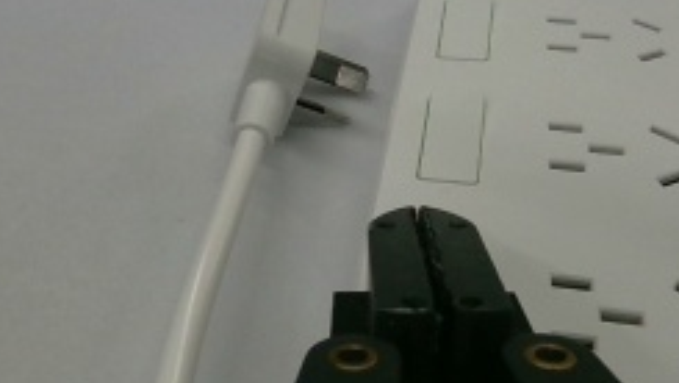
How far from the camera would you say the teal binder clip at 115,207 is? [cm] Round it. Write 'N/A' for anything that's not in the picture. N/A
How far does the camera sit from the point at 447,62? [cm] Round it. 16
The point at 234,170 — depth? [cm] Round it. 14
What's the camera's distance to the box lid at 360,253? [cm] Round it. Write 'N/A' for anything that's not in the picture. N/A
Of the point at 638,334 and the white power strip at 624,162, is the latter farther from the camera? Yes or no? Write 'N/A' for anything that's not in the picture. yes
